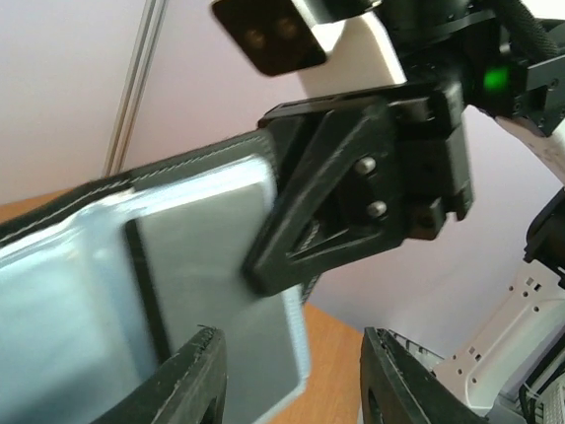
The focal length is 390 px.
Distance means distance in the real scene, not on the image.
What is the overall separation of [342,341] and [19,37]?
2.392 feet

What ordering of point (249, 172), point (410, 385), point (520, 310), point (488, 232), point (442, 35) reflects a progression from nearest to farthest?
point (410, 385)
point (249, 172)
point (442, 35)
point (520, 310)
point (488, 232)

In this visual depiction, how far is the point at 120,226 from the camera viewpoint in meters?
0.102

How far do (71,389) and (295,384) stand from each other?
8.2 cm

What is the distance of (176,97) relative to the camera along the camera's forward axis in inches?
32.52

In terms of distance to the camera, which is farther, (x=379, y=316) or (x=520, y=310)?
(x=379, y=316)

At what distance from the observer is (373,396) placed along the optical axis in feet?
0.285

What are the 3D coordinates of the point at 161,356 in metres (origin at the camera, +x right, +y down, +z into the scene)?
(-0.035, 0.042, 0.113)

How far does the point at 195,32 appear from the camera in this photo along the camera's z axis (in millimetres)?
776

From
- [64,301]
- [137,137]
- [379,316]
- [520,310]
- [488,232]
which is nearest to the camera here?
[64,301]

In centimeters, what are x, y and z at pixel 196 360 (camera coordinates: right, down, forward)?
(-1.7, 2.9, 7.6)

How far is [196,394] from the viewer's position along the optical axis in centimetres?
7.2

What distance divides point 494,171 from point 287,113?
2.053ft

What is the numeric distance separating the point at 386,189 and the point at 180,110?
751mm

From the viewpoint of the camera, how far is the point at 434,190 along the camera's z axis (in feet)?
0.535

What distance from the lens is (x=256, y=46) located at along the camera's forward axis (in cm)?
16.0

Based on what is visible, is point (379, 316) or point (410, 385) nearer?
point (410, 385)

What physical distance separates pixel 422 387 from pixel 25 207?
807mm

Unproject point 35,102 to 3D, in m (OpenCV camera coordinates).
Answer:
(-0.415, -0.184, 0.650)

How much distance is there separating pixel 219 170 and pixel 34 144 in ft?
2.345

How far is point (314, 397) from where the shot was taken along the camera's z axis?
0.579 metres

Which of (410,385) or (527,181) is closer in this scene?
(410,385)

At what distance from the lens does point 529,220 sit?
27.09 inches
